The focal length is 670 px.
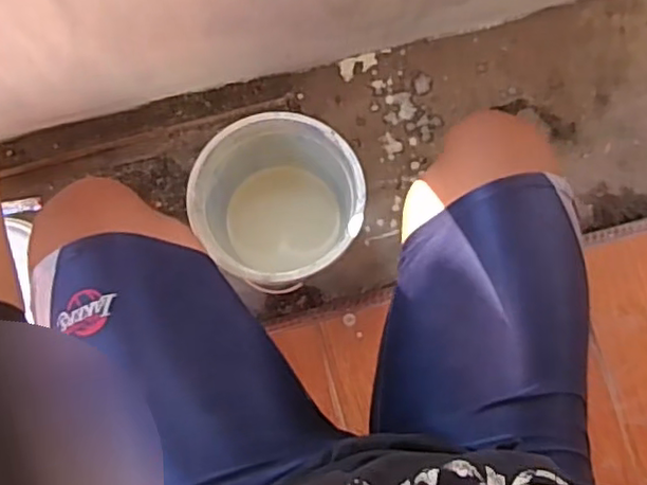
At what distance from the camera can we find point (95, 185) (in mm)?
684

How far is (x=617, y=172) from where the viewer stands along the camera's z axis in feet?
3.458

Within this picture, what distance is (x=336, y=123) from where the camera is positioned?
106.7cm

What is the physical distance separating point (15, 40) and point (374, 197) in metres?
0.544

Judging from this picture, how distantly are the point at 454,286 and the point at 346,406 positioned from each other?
38.0 cm

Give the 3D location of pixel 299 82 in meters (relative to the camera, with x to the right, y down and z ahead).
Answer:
(-0.038, -0.259, 1.082)

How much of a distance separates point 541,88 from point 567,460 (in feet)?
2.180

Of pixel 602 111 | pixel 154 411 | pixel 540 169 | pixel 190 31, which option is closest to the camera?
pixel 154 411

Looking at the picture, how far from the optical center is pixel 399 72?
109.3cm

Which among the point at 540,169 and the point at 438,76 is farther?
the point at 438,76

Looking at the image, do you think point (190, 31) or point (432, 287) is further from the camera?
point (190, 31)

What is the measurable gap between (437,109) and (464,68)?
0.282 feet

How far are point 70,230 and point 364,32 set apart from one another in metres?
0.567

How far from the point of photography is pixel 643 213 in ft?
3.414

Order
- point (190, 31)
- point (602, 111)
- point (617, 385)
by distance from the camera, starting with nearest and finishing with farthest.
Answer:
point (190, 31) → point (617, 385) → point (602, 111)

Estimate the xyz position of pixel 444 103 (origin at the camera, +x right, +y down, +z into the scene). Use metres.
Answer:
(0.197, -0.227, 1.085)

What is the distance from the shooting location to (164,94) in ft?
3.405

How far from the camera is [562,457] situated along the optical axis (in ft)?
2.008

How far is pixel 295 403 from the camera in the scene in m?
0.687

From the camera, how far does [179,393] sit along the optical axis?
2.022 ft

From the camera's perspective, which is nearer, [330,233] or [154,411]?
[154,411]

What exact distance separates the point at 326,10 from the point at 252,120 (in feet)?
0.613

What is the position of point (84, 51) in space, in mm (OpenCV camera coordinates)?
(-305, -243, 854)
